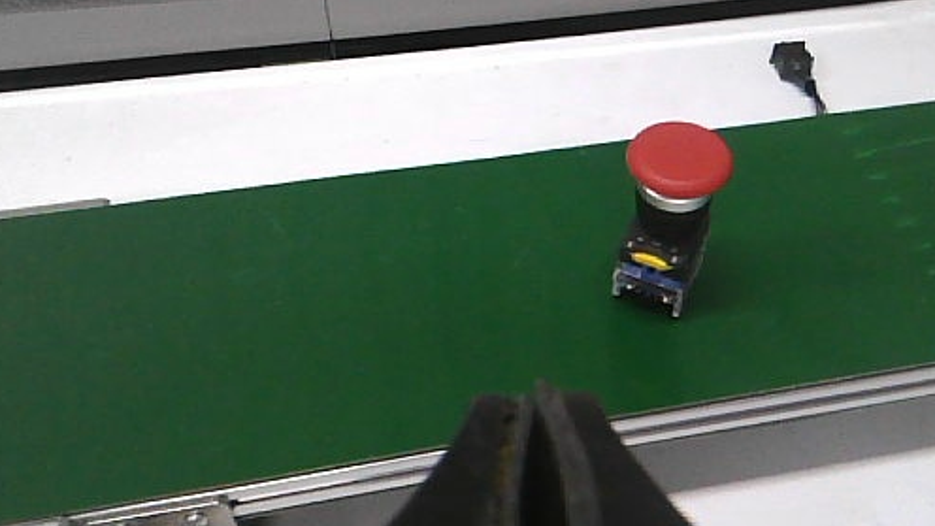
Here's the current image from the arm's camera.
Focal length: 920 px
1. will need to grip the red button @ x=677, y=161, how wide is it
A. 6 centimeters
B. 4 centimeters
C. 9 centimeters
B. 4 centimeters
